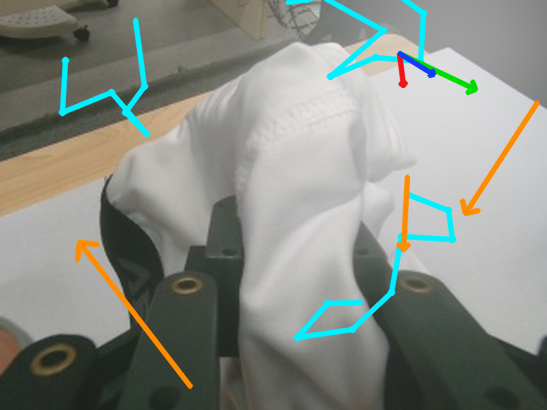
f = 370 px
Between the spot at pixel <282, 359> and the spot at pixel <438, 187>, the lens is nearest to the spot at pixel <282, 359>.
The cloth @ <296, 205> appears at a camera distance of 8.1 centimetres.
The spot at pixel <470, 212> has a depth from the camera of 39.9 centimetres.
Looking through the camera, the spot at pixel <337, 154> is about 8.3 centimetres away.
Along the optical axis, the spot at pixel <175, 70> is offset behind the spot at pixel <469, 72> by 91.9 centimetres.
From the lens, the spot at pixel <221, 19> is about 175.2 centimetres away.
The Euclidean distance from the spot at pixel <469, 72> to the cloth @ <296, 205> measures 58.4 centimetres.
